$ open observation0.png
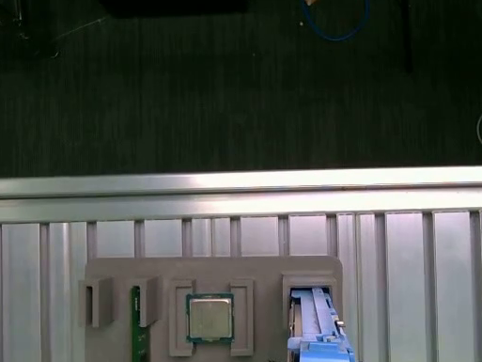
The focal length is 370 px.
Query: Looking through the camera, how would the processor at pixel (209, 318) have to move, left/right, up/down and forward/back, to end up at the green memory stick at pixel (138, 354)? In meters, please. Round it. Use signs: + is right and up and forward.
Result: [-0.05, -0.03, -0.01]
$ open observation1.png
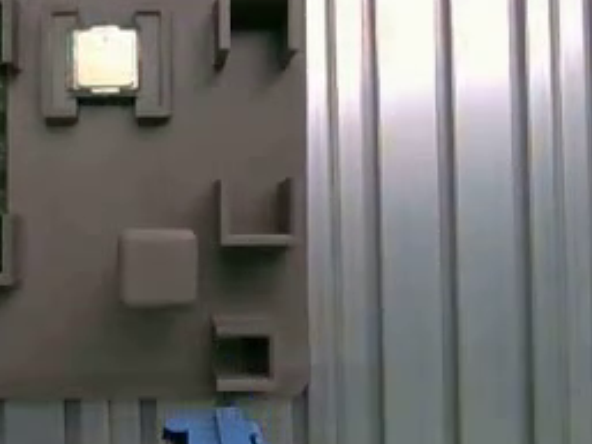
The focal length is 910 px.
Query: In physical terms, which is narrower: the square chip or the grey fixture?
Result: square chip
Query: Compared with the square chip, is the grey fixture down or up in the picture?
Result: down
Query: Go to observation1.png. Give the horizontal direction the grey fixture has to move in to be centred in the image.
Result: right
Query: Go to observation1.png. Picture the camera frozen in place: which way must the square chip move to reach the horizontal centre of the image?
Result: right
